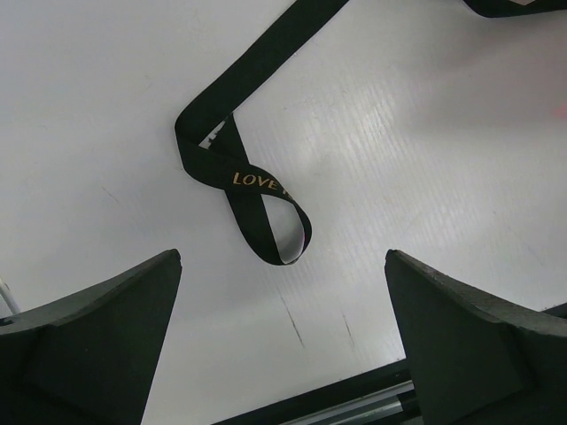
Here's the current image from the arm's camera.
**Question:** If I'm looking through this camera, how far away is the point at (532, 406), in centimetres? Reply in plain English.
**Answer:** Roughly 6.4 centimeters from the viewpoint.

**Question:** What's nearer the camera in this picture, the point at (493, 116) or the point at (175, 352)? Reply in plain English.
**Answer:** It looks like the point at (493, 116) is nearer.

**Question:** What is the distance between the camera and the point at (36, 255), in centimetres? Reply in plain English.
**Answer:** Close to 27.7 centimeters.

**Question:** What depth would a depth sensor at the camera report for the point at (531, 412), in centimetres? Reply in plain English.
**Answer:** That's 6.5 centimeters.

